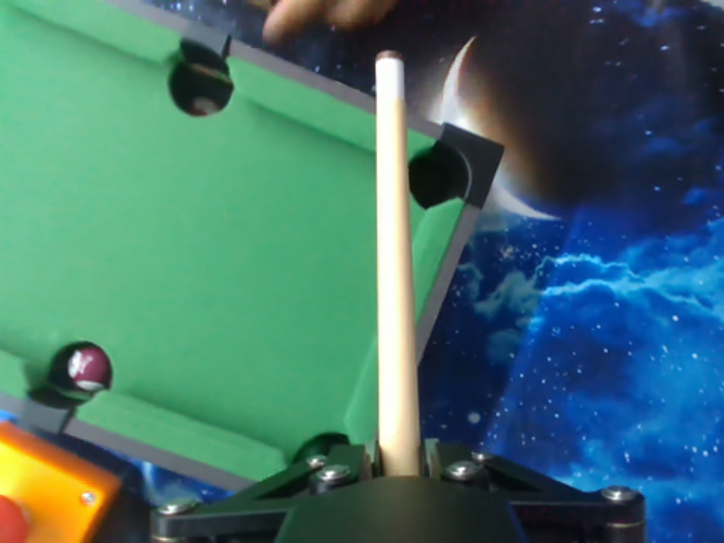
The camera sees the point at (157, 29) at a depth of thirty-seven centimetres.
Looking through the camera, the point at (539, 338) is about forty-four centimetres away.
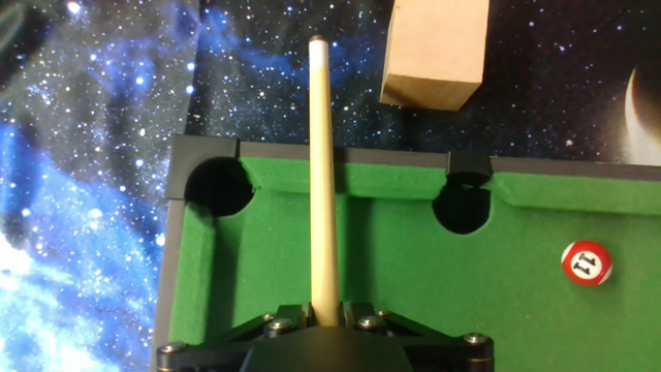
The camera sees the point at (80, 176) at a depth of thirty-four centimetres.
Looking through the camera, the point at (1, 253) is about thirty-three centimetres away.
